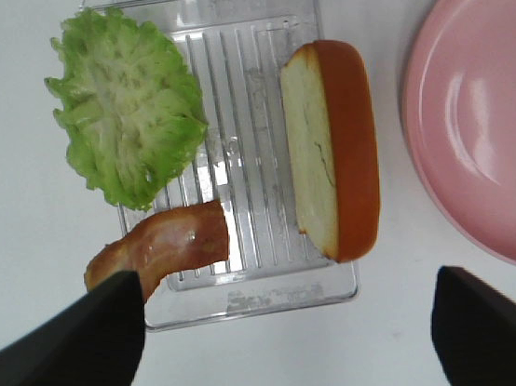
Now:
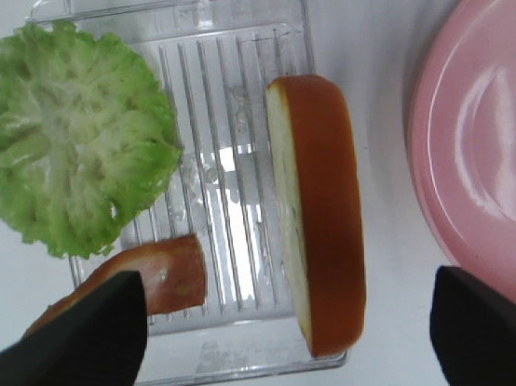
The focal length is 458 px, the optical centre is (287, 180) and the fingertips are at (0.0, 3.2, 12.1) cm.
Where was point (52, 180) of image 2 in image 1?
[105, 142]
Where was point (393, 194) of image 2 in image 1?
[391, 167]
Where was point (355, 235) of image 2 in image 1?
[373, 164]
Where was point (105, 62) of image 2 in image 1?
[144, 46]
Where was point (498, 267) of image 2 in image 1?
[483, 222]
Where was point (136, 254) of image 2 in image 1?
[168, 216]
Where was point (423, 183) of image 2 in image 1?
[417, 149]
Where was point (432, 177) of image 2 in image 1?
[424, 144]
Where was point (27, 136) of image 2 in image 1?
[87, 101]
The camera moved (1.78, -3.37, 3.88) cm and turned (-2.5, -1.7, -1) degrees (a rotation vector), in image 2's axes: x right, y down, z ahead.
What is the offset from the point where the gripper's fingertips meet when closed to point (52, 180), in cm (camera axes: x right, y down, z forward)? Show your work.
In image 1: (105, 142)
Lens distortion: small
Corrected for the turn = (105, 142) rotated by (2.5, 1.7, 1) degrees = (121, 119)
Disparity in x = 121 − 52 = 69 px
Pixels from centre = 121 − 287 = -166 px
Depth = (focal length × move right − pixels from centre × move ahead) ÷ disparity = (458 × 1.78 − (-166) × 3.88) ÷ 69 = (815.24 − (-644.08)) ÷ 69 = 1459.32 ÷ 69 = 21.1 cm
Right of the camera ≈ -10.6 cm
Down from the camera ≈ 0.0 cm
From the fingertips = (right, down, depth) − fingertips = (-10.6, 0.0, 21.1) − (0.0, 3.2, 12.1) = (-10.6, -3.2, 9.0) cm
Would the fingertips close on that exact spot? no
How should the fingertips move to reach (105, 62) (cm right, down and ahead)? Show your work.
In image 1: (144, 46)
Lens distortion: small
Corrected for the turn = (144, 46) rotated by (2.5, 1.7, 1) degrees = (159, 23)
Disparity in x = 159 − 105 = 54 px
Pixels from centre = 159 − 287 = -128 px
Depth = (focal length × move right − pixels from centre × move ahead) ÷ disparity = (458 × 1.78 − (-128) × 3.88) ÷ 54 = (815.24 − (-496.64)) ÷ 54 = 1311.88 ÷ 54 = 24.3 cm
Right of the camera ≈ -9.5 cm
Down from the camera ≈ -6.2 cm
From the fingertips = (right, down, depth) − fingertips = (-9.5, -6.2, 24.3) − (0.0, 3.2, 12.1) = (-9.5, -9.4, 12.2) cm
Would the fingertips close on that exact spot? no
